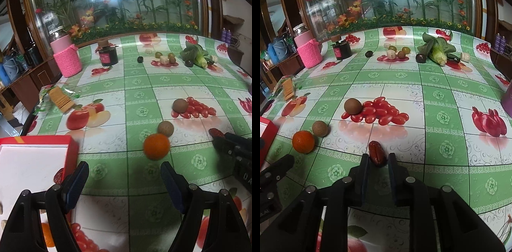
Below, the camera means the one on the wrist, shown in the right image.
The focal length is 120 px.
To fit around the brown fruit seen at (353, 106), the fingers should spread 2.6 centimetres.
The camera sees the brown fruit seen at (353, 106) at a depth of 16.0 centimetres.
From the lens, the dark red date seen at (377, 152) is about 12.4 centimetres away.
